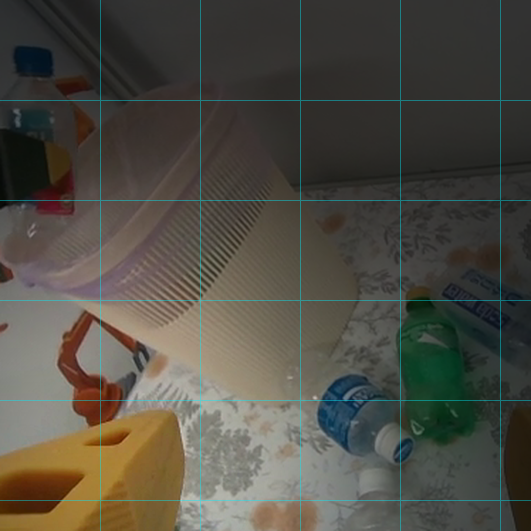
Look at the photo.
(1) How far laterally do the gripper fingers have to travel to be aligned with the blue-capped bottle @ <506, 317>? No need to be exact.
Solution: right 147 millimeters
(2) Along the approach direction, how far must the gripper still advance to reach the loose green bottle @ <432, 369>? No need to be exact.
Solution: 332 millimeters
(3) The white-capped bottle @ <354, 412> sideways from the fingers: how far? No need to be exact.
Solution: right 12 millimeters
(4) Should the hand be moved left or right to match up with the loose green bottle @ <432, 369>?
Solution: right
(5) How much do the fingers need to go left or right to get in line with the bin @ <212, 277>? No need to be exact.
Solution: left 118 millimeters
